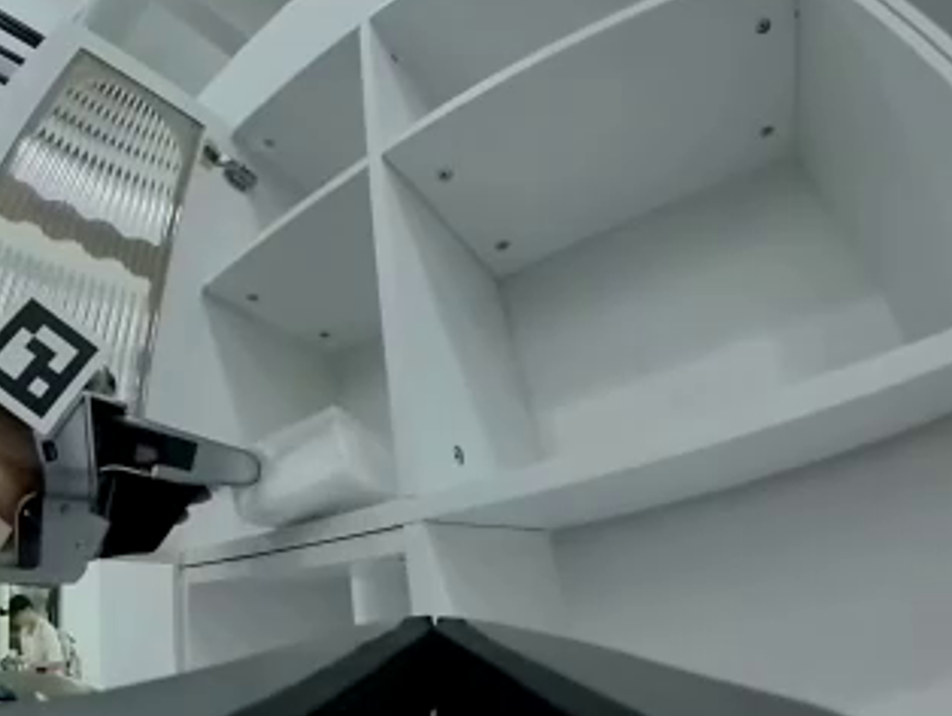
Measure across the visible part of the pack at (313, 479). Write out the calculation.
True span ≈ 6.2 cm
Edges: (299, 424), (322, 515)
Apparent span = √((322 − 299)² + (515 − 424)²) = 94 px
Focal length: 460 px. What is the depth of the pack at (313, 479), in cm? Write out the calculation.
Distance from the camera = focal length × true span ÷ apparent span = 460 × 6.2 ÷ 94 = 30.3 cm
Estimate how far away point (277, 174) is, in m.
0.725
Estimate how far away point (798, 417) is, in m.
0.165
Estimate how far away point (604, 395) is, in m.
0.467
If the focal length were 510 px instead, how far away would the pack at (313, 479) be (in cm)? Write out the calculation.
Distance from the camera = focal length × true span ÷ apparent span = 510 × 6.2 ÷ 94 = 33.6 cm
